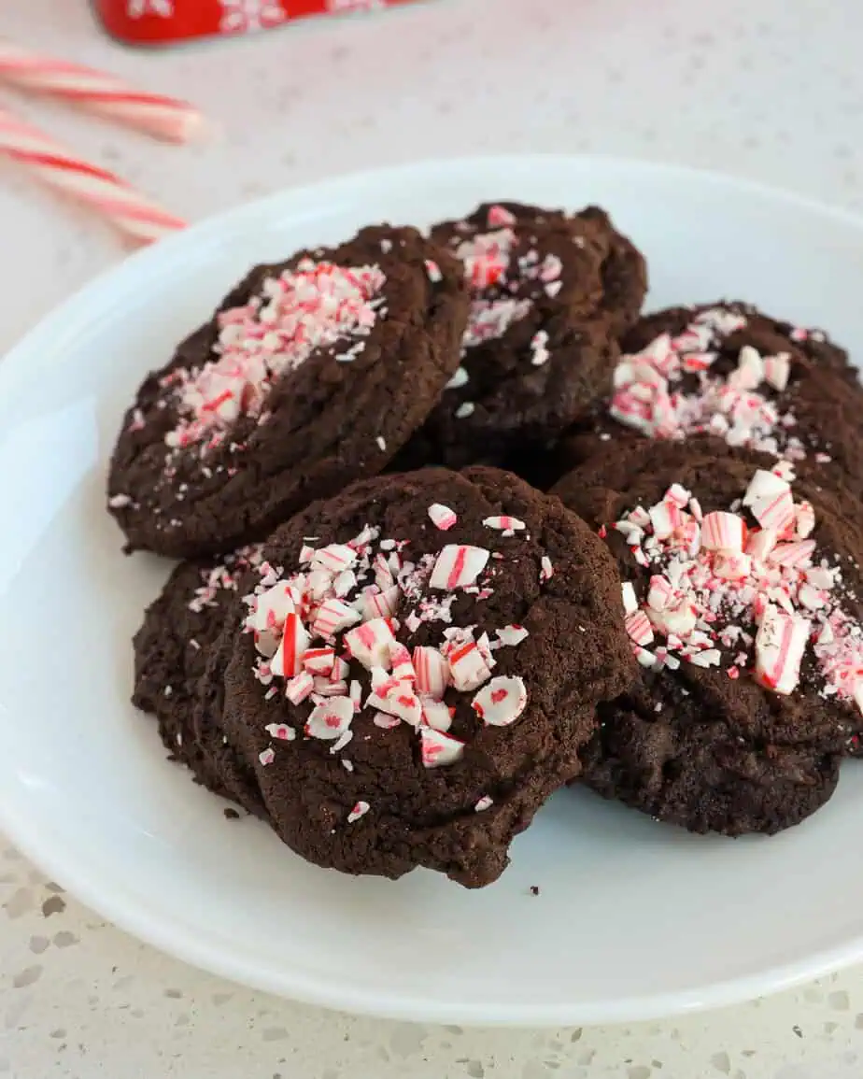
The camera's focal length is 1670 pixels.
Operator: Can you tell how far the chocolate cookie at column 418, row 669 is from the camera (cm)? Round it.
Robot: The z-distance from the camera to the chocolate cookie at column 418, row 669 is 27 cm.
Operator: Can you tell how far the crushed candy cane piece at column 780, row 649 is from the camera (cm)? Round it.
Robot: The z-distance from the camera to the crushed candy cane piece at column 780, row 649 is 28 cm.
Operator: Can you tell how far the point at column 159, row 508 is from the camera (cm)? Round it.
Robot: The z-distance from the camera to the point at column 159, row 508 is 32 cm.
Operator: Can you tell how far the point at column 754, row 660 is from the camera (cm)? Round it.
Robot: The z-distance from the camera to the point at column 754, row 660 is 28 cm.
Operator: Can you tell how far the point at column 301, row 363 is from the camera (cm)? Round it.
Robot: The z-distance from the camera to the point at column 301, row 363 is 31 cm.
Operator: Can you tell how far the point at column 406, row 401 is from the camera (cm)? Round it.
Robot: The z-distance from the camera to the point at column 406, row 401 is 31 cm.
